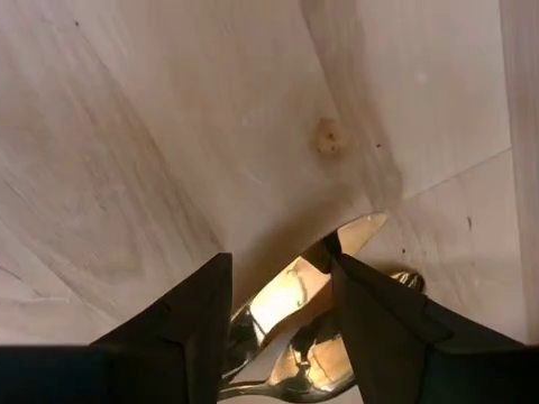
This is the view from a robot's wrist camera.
Input: I need the approach-axis distance from the fingertips to the spoon at [311, 377]. (Unit: cm) Round it. Leave out the unit.
Output: 1
Input: How far does the spoon at [311, 377] sit to either side of the jaws in cm? Round it. Leave out the unit. Use signs: + is right.
Output: 1
Input: Determine the vertical component, in the gripper camera image, of the spoon at [311, 377]'s offset from the gripper's pointing line. (Unit: cm) Round it. Leave out the unit. Positive means down.
Output: 5
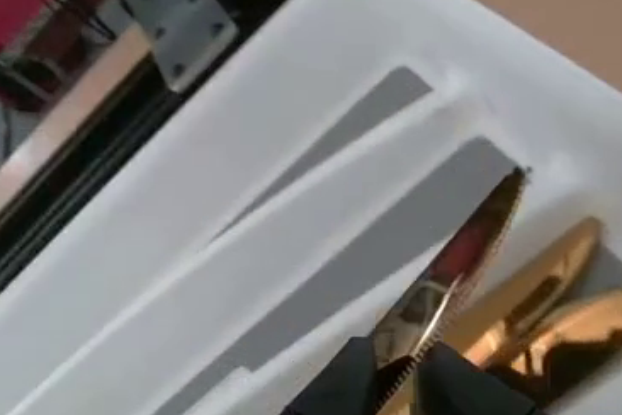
Input: I need the approach-axis distance from the fingertips to the white tray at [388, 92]. (Unit: cm) Round it. Leave out the unit.
Output: 14
Input: Determine the vertical component, in the gripper camera image, of the white tray's offset from the gripper's pointing line. (Unit: cm) Round it. Leave out the unit. Use signs: + is down.
Output: -5
